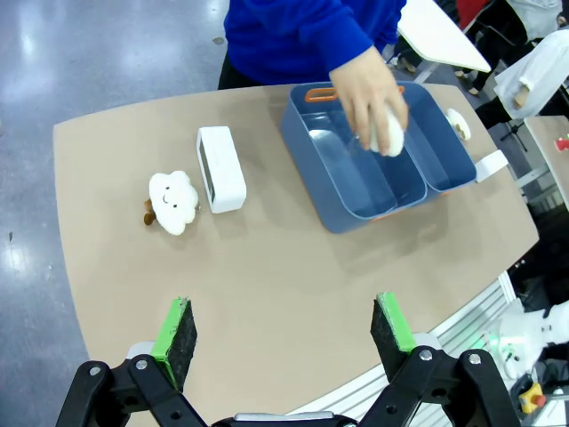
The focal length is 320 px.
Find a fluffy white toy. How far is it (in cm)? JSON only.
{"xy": [174, 204], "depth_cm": 45.5}
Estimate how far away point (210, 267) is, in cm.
48.2
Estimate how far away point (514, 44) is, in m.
2.03
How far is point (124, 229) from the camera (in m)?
0.46
